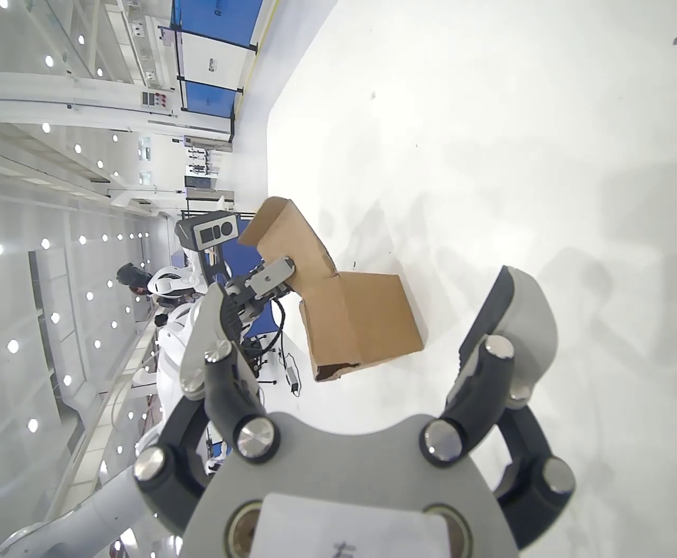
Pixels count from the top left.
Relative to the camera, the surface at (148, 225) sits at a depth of 217.6 inches.
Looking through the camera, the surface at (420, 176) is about 9.6 inches away.
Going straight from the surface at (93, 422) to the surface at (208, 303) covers 245.6 inches.
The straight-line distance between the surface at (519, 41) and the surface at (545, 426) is 10.1 inches.
